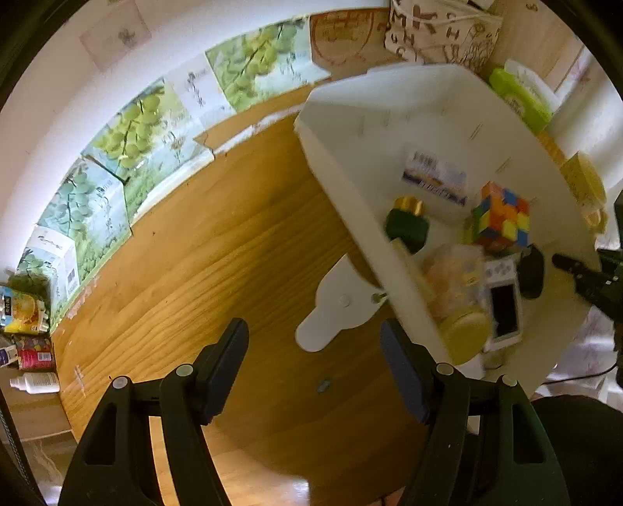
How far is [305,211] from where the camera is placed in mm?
239

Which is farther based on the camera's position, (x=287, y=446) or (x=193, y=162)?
(x=193, y=162)

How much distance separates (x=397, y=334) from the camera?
0.096 meters

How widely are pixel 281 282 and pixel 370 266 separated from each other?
8.5 centimetres

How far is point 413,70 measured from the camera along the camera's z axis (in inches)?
6.95

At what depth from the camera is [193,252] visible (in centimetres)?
24.0

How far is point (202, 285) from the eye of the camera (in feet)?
0.757

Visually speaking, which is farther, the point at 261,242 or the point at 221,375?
the point at 261,242

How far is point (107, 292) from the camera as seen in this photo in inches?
9.44

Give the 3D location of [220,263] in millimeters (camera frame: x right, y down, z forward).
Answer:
(-95, 3, 234)

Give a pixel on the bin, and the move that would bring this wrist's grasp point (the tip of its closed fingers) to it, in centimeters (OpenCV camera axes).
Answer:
[350,164], offset (4.1, -13.9, 11.3)

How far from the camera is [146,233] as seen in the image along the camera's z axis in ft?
0.827

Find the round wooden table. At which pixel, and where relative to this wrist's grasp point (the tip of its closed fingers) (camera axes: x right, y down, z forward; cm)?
(218, 272), offset (-9.6, -2.2, 10.2)

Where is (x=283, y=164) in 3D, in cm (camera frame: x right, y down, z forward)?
(-3.2, -10.9, 25.5)

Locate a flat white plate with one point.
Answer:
(334, 307)

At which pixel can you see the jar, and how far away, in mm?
(458,295), 164 mm

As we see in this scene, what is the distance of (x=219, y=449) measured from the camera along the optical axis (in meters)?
0.188

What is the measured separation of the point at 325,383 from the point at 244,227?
174mm

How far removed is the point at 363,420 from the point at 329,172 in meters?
0.223

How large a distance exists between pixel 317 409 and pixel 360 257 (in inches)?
5.97

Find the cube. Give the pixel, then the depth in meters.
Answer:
(501, 218), 0.164 meters

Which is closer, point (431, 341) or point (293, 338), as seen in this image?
point (431, 341)
